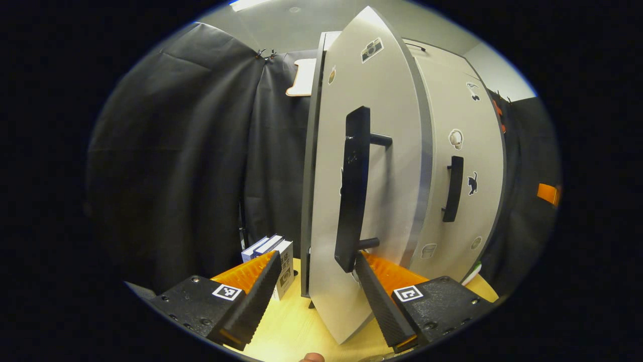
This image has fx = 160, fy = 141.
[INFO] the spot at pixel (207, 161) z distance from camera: 49.7 cm
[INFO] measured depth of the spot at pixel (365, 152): 10.3 cm
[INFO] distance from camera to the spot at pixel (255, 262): 10.7 cm
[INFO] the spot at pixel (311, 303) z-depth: 43.4 cm
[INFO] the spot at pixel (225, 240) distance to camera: 58.6 cm
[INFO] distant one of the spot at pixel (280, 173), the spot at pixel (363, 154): the spot at pixel (280, 173)
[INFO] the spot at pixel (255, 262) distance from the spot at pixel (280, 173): 68.7 cm
